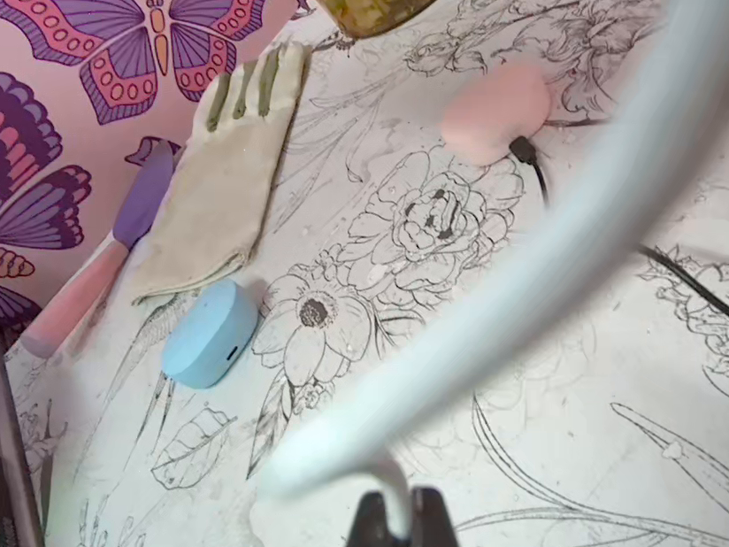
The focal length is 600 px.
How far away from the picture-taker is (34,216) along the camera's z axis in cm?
62.5

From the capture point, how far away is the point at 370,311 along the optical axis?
12.26 inches

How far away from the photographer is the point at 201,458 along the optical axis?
33.1 cm

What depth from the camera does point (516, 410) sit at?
0.23 m

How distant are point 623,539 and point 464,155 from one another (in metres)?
0.18

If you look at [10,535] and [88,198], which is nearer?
[10,535]

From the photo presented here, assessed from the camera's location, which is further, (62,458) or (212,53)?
(212,53)

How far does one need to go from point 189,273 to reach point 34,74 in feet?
1.01

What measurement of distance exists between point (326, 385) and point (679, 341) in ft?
0.53

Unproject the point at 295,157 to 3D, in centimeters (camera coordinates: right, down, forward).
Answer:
(-5.1, -8.4, 44.6)

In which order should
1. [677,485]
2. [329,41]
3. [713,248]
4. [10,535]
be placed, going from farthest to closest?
1. [329,41]
2. [10,535]
3. [713,248]
4. [677,485]

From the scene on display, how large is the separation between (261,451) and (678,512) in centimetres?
18.8

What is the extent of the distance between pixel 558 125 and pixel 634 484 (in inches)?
6.61

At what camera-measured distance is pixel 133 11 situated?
61.1cm

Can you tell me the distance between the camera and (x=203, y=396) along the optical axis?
0.36 meters

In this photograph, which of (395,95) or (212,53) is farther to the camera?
(212,53)

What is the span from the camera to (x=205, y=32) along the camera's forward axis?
658 millimetres

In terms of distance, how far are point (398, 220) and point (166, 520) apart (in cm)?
18.4

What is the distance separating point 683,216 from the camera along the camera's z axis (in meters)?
0.23

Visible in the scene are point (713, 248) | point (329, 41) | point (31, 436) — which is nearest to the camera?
point (713, 248)

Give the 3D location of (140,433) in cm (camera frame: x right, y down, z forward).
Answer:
(-13.1, 8.4, 37.6)

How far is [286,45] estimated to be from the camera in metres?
0.53

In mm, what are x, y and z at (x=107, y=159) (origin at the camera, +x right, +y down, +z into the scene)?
(-273, -117, 645)
